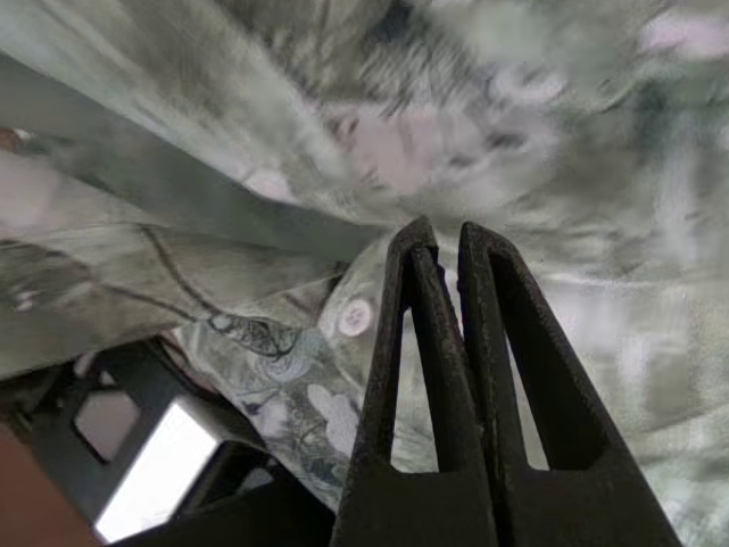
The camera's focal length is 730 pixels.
<question>Work out how far the point at column 679, row 313 is from the camera's viewpoint.
(A) 404mm
(B) 623mm
(C) 961mm
(D) 261mm</question>
<answer>(D) 261mm</answer>
<question>Estimate how far the point at column 660, row 432 lies from the point at column 695, row 314 in the physical scene.
(A) 47mm
(B) 29mm
(C) 123mm
(D) 76mm</question>
<answer>(A) 47mm</answer>
<question>What's the depth of the point at column 234, row 463 in this frame?
(A) 972mm
(B) 540mm</question>
<answer>(B) 540mm</answer>
<question>Which of the two, the point at column 695, row 314 or the point at column 162, row 466, is further from the camera?
(A) the point at column 162, row 466
(B) the point at column 695, row 314</question>
<answer>(A) the point at column 162, row 466</answer>
<question>Is the point at column 660, row 432 more in the foreground than the point at column 133, row 452?
(A) No
(B) Yes</question>
<answer>(B) Yes</answer>
